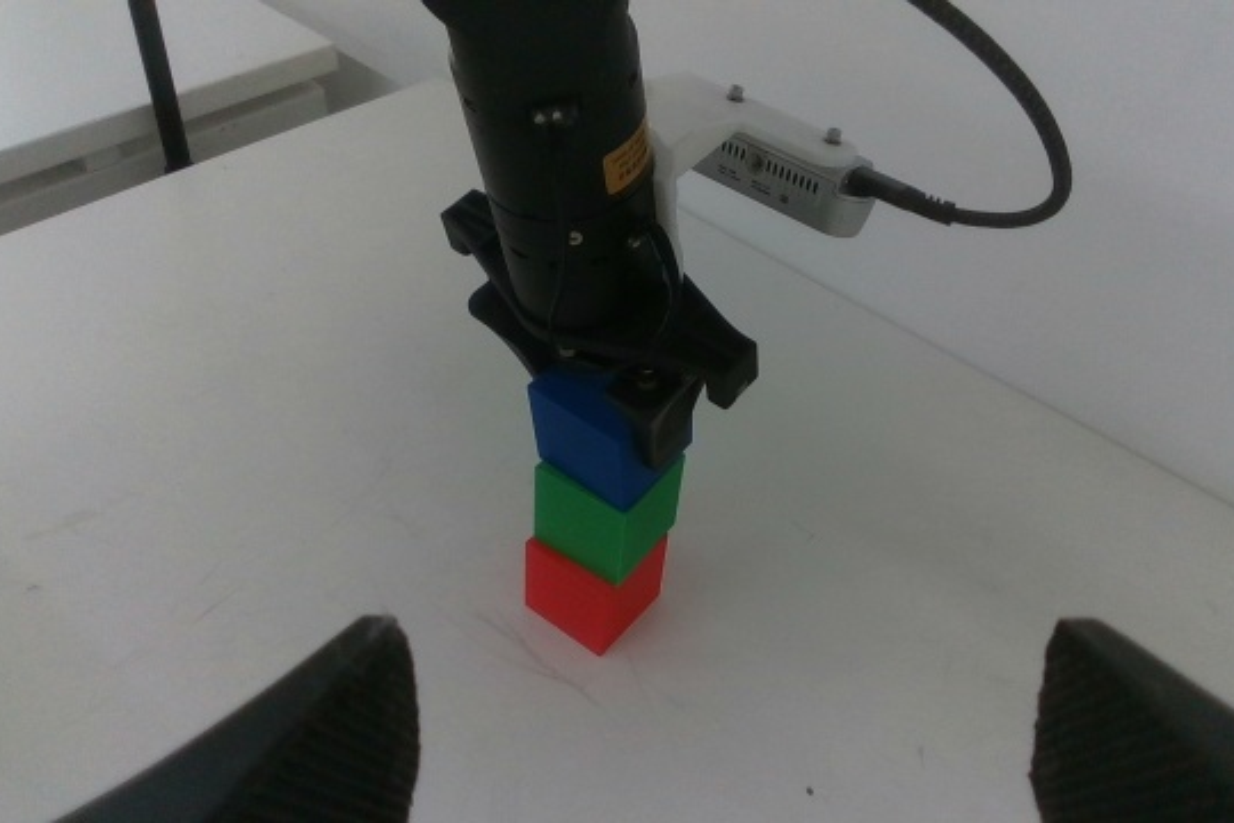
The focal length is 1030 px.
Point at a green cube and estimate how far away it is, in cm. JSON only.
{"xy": [604, 536], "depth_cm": 44.8}
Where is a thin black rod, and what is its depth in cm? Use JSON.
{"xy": [147, 35], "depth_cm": 77.8}
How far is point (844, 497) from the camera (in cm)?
60.6
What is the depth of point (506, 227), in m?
0.327
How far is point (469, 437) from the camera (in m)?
0.605
